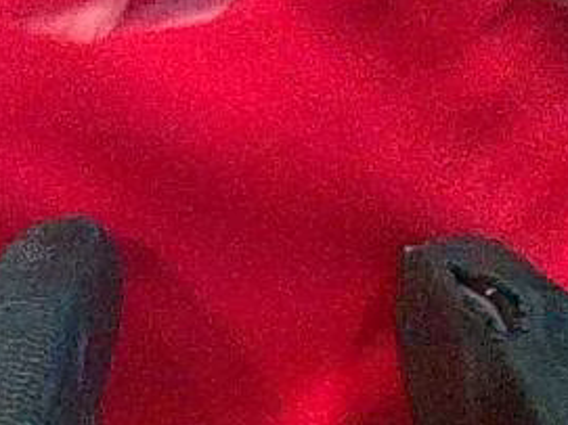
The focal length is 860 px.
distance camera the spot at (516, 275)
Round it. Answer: about 8 centimeters
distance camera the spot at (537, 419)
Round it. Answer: about 7 centimeters
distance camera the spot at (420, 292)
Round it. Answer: about 9 centimeters
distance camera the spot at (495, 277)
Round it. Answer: about 8 centimeters
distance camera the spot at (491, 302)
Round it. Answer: about 8 centimeters
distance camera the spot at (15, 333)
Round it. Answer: about 7 centimeters
